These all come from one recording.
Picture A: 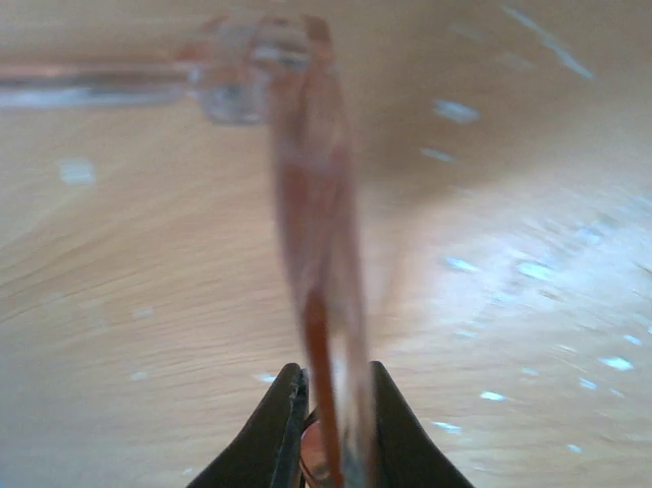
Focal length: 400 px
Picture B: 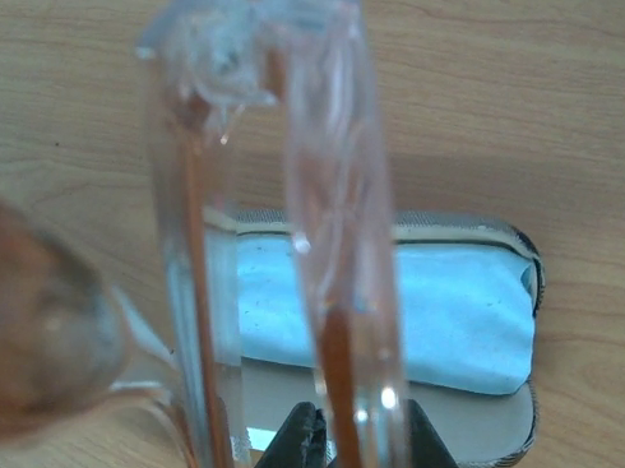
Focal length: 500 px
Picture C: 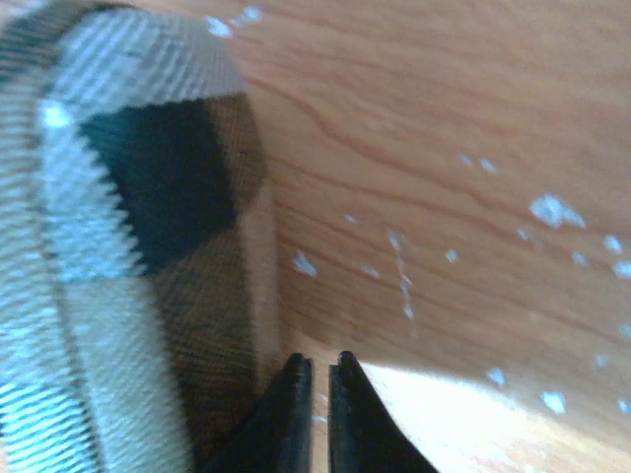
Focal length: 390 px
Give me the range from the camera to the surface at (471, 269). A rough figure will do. Approximately 0.08 m.
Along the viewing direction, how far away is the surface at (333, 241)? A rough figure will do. That's 0.09 m.
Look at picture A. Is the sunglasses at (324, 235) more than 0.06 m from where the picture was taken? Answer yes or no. Yes.
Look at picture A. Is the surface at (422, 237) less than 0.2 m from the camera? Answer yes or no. Yes.
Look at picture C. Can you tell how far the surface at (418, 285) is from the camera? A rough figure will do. Approximately 0.09 m.
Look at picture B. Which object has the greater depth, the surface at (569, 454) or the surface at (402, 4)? My answer is the surface at (402, 4).
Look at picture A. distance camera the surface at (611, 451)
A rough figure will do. The camera is 0.14 m from the surface at (611, 451).
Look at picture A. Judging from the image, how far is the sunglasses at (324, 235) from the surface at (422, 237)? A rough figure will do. roughly 0.03 m
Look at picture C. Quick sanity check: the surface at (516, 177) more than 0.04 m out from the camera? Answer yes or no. Yes.
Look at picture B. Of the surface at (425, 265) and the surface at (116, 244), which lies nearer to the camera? The surface at (425, 265), by the look of it.
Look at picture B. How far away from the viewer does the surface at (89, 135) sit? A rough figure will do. The surface at (89, 135) sits about 0.33 m away.
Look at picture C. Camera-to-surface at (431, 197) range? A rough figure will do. Somewhere near 0.08 m.
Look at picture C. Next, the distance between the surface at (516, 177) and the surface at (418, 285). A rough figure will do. Roughly 0.03 m.
